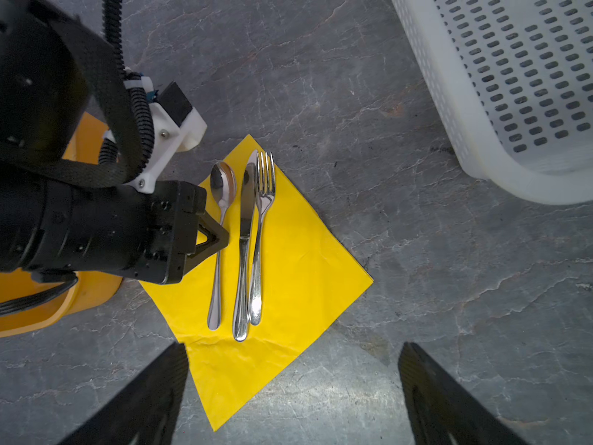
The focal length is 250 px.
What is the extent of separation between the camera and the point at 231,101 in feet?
0.969

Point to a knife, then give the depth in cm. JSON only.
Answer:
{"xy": [245, 238], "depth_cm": 26.7}

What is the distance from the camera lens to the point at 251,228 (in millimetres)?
267

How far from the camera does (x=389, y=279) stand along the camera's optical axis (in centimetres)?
23.4

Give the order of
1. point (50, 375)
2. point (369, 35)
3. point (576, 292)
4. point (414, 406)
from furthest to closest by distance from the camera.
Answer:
point (50, 375)
point (369, 35)
point (576, 292)
point (414, 406)

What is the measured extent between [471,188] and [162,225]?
0.257m

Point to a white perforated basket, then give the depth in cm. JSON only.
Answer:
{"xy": [530, 97], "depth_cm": 21.8}

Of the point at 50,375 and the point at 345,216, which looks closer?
the point at 345,216

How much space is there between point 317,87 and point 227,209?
16.0cm

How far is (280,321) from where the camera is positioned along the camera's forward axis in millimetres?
249

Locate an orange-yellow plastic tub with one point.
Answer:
(20, 319)

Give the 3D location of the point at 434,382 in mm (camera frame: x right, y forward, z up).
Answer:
(39, 72, -42)

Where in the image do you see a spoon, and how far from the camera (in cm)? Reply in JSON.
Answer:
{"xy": [222, 182], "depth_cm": 26.7}

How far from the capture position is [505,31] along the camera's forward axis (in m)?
0.228

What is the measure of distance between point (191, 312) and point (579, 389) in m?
0.336

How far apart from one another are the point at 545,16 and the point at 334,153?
8.48 inches

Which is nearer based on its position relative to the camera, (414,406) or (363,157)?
(414,406)

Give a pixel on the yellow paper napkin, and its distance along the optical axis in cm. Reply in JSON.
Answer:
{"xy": [302, 269], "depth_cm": 24.8}

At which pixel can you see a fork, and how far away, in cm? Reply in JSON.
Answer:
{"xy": [263, 201], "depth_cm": 26.8}

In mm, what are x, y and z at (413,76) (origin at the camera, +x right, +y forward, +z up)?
(118, 249, 137)

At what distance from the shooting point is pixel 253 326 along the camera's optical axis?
0.256m

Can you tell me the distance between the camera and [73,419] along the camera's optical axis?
29.4 cm

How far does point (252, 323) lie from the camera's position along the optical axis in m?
0.256
